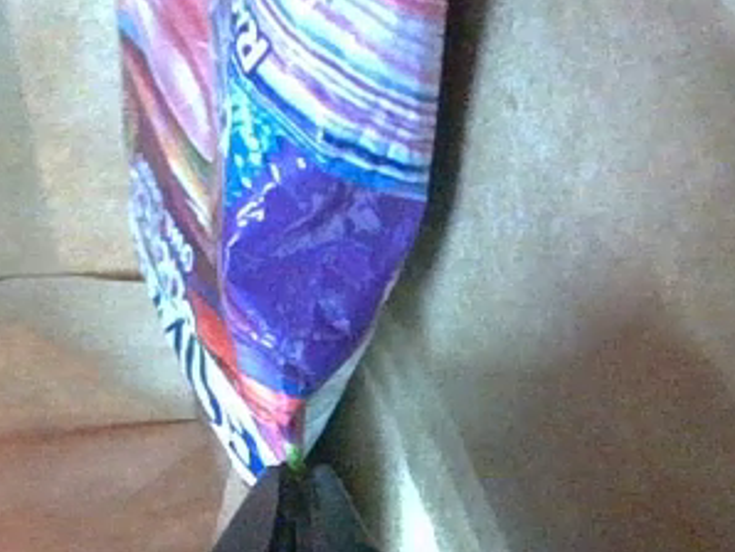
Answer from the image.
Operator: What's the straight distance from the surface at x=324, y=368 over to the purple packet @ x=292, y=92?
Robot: 40mm
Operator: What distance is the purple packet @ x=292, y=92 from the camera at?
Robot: 131mm
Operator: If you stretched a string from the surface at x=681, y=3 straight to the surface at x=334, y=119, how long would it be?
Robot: 52mm
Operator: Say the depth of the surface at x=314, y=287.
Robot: 138mm
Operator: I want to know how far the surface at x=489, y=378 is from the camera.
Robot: 138mm
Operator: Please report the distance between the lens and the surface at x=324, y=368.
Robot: 143mm
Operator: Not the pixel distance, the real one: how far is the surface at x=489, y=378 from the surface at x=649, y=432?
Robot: 37mm
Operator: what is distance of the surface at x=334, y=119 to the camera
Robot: 128mm
